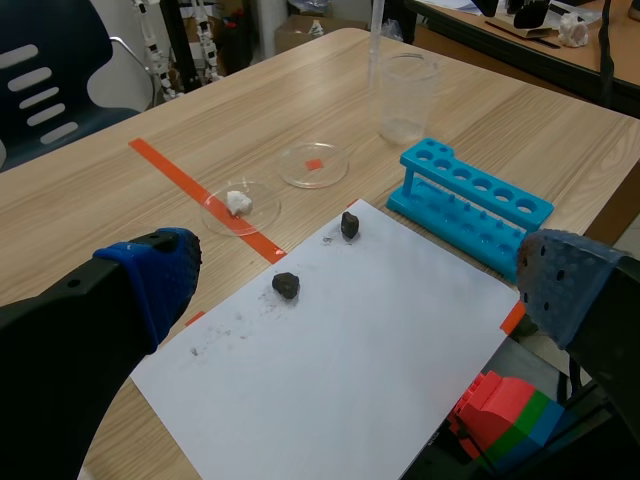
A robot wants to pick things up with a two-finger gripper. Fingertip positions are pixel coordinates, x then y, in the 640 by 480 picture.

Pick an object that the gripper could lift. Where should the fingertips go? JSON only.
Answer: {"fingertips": [[219, 210], [261, 202]]}

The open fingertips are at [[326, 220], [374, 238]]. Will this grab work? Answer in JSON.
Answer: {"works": true}

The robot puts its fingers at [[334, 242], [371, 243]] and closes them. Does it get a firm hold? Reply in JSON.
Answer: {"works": false, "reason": "slips"}

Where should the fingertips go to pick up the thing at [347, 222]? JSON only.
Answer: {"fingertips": [[331, 229], [367, 231]]}

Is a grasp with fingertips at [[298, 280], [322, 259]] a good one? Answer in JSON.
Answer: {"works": false, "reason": "finger_hits_object"}

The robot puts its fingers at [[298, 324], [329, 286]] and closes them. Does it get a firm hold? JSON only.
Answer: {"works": false, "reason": "misses"}

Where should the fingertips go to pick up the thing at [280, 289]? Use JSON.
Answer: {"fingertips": [[262, 291], [310, 284]]}

